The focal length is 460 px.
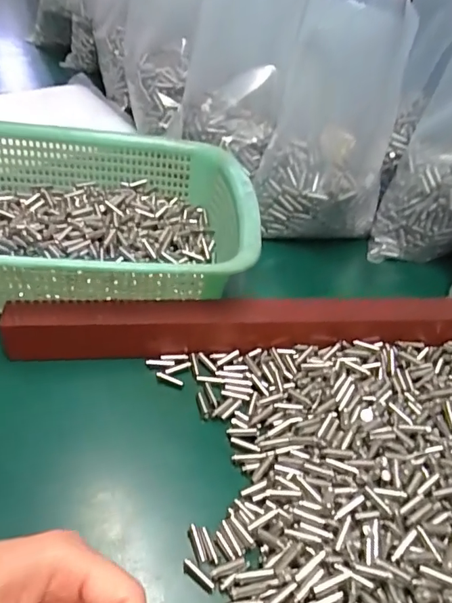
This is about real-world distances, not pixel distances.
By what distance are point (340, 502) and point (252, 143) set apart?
0.38 metres

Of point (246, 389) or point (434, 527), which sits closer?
point (434, 527)

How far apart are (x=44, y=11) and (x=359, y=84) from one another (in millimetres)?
608

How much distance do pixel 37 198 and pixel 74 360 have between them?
20.2 centimetres

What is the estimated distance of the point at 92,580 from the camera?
187 millimetres

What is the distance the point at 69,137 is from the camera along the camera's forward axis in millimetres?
471

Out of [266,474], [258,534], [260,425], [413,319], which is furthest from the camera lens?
[413,319]

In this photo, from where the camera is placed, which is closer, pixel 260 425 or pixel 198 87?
pixel 260 425

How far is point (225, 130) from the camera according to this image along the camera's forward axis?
505mm

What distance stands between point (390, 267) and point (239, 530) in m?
0.34

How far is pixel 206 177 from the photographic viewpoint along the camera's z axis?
49.0cm

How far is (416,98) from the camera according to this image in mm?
503

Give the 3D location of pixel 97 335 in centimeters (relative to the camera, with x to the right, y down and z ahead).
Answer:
(-9.3, 2.5, 33.8)

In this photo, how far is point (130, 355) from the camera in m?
0.36

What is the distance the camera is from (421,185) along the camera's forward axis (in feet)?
1.51

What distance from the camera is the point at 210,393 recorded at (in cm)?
34.1

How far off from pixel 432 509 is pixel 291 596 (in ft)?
0.34

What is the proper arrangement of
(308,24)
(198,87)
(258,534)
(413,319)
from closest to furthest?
(258,534) < (413,319) < (308,24) < (198,87)

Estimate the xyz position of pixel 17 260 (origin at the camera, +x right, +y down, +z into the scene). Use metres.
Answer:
(-0.135, -0.026, 0.304)

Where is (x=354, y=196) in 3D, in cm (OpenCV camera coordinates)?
(12.4, -10.0, 45.0)

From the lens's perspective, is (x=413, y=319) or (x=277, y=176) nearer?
(x=413, y=319)

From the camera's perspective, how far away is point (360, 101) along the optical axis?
0.47 meters

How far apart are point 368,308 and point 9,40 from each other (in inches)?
57.95
